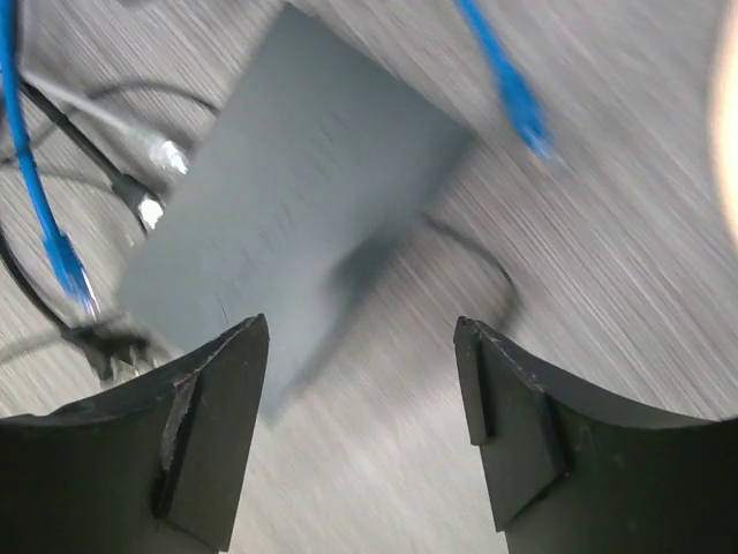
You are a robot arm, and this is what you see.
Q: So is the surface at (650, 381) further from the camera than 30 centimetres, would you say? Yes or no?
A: No.
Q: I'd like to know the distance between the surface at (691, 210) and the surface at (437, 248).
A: About 11.0 centimetres.
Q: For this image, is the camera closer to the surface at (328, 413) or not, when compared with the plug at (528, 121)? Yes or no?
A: No.
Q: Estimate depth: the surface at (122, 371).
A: About 24.1 centimetres.
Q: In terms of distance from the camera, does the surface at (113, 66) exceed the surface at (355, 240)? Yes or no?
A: Yes.
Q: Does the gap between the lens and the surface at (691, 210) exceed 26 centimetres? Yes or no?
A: No.
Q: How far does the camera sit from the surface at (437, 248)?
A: About 21.5 centimetres.
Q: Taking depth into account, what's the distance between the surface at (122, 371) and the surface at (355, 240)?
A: About 15.1 centimetres.
